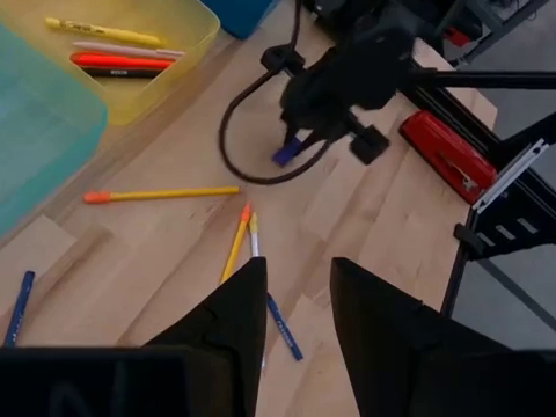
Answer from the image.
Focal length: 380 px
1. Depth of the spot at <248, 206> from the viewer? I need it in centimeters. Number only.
45.6
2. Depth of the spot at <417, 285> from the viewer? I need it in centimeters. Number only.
53.7
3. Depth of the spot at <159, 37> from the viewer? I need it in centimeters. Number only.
49.2
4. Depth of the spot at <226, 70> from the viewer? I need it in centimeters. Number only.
52.6
